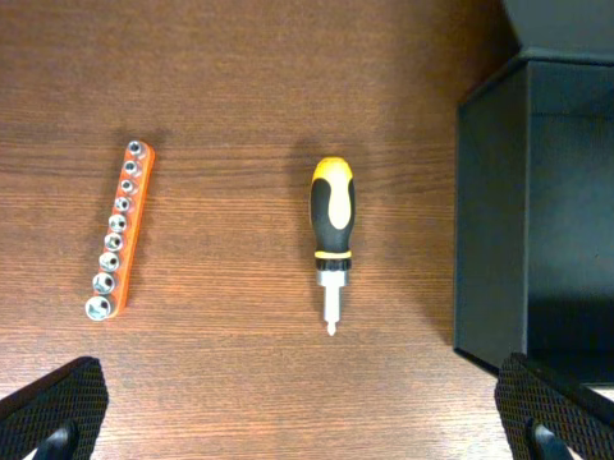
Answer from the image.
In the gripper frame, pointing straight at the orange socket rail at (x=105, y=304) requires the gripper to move down.
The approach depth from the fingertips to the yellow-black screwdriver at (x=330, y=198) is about 0.179 metres.
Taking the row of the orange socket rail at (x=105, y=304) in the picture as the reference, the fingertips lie below it.
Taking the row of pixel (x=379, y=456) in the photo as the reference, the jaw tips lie above it.
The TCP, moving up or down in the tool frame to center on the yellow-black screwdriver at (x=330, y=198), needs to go 0.027 metres down.
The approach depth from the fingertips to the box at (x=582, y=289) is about 0.185 metres.
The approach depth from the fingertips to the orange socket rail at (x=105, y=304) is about 0.150 metres.
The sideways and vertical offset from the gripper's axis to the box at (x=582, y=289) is 0.206 metres to the right and 0.101 metres down.
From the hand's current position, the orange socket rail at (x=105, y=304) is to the left.
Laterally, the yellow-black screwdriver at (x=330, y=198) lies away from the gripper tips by 0.017 metres to the right.
